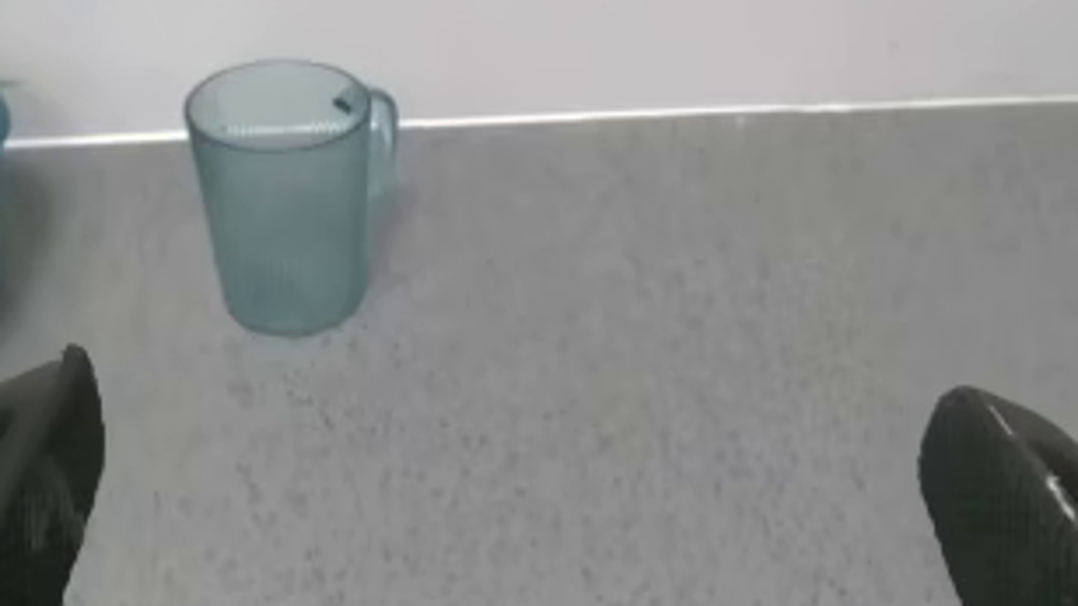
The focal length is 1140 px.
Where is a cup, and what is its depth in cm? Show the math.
Pixel: (281, 194)
Edge pixels: (280, 60), (333, 328)
Size in pixels = √((333 − 280)² + (328 − 60)²) = 273 px
Physical size ≈ 13.0 cm
Distance = focal length × physical size / size in pixels = 1140 × 13.0 / 273 = 54.3 cm
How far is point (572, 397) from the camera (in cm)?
53.2
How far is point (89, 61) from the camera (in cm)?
65.9
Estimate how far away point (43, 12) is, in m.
0.637
